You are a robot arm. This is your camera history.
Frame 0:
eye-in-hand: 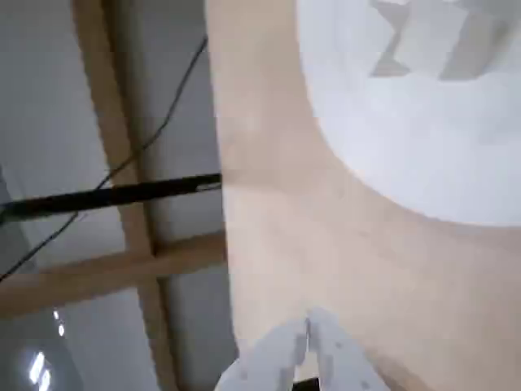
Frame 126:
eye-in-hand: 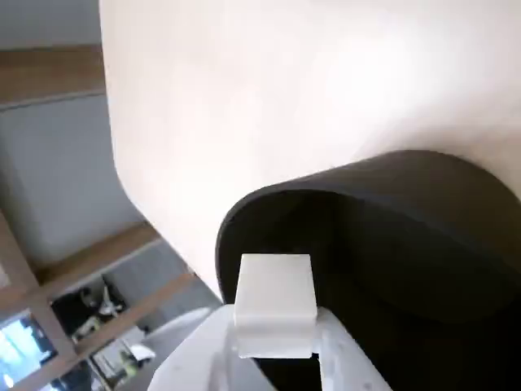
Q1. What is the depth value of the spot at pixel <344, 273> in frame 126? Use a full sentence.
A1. The distance from the camera to the spot at pixel <344, 273> in frame 126 comes out to 20.2 centimetres.

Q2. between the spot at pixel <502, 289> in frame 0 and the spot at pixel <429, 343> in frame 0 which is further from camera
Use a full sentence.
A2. In terms of distance to the camera, between the spot at pixel <502, 289> in frame 0 and the spot at pixel <429, 343> in frame 0 the larger belongs to the spot at pixel <429, 343> in frame 0.

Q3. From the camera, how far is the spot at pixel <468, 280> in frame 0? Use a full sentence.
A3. The camera is separated from the spot at pixel <468, 280> in frame 0 by 15.6 centimetres.

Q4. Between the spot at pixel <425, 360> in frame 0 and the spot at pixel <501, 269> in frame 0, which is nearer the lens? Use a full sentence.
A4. Depth-wise, of the spot at pixel <501, 269> in frame 0 and the spot at pixel <425, 360> in frame 0, the nearer is the spot at pixel <501, 269> in frame 0.

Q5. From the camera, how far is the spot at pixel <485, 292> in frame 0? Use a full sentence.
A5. Looking through the camera, the spot at pixel <485, 292> in frame 0 is about 15.0 centimetres away.

